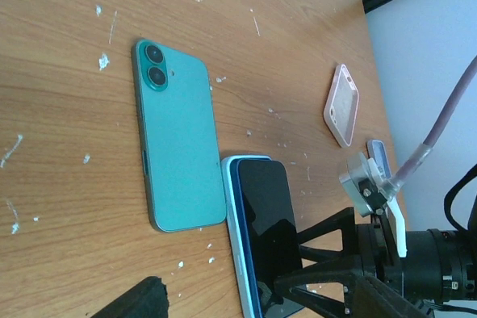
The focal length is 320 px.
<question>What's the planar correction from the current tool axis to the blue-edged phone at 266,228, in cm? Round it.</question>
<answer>1cm right, 9cm down</answer>
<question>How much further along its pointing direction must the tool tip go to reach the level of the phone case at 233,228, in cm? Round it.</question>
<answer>16cm</answer>
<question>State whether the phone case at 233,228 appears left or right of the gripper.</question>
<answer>left</answer>
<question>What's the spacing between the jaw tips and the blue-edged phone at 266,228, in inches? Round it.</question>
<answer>8in</answer>
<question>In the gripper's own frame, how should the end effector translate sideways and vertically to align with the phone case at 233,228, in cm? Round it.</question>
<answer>2cm left, 8cm down</answer>
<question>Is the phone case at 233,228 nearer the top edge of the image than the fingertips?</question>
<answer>yes</answer>
